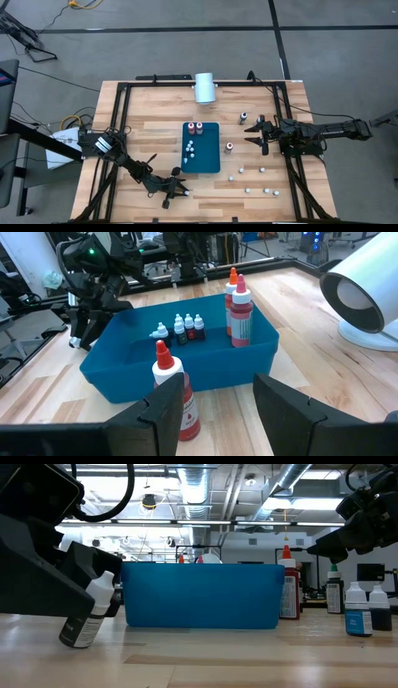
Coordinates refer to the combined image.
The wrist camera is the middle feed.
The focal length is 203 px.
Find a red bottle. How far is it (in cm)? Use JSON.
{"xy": [190, 414], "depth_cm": 20.5}
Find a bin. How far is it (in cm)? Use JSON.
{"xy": [261, 359], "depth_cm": 25.1}
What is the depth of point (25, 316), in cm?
67.0
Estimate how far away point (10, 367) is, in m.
0.402
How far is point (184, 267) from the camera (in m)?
0.674
